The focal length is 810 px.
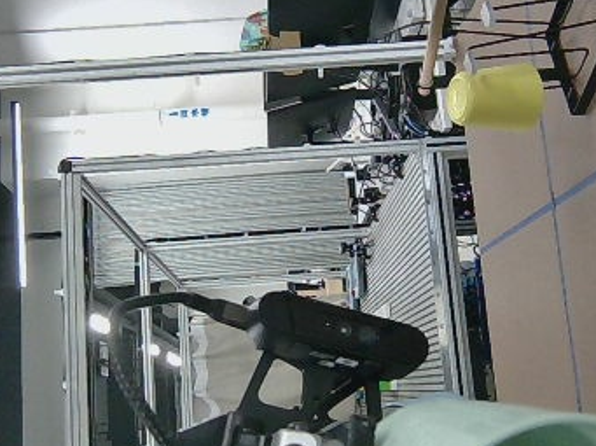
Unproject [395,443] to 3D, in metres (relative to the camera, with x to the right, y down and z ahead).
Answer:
(0.032, 0.072, 0.263)

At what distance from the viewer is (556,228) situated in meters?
1.061

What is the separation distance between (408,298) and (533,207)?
1.448 m

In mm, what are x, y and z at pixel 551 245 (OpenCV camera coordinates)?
(339, 31, 1080)

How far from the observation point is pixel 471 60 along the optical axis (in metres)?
0.850

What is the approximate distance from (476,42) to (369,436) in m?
1.217

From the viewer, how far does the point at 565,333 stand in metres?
1.051

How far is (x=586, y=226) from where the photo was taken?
959 mm

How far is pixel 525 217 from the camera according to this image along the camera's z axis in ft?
3.880

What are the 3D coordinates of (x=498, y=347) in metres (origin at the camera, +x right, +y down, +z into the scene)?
(0.343, 0.212, 1.376)

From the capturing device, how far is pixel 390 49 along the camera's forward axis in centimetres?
149.7

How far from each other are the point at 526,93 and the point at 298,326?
56.7 cm

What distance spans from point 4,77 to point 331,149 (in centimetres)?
90.9

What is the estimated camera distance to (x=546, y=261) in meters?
1.109

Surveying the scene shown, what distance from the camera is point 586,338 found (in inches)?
38.74

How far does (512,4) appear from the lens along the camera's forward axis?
1.162 m
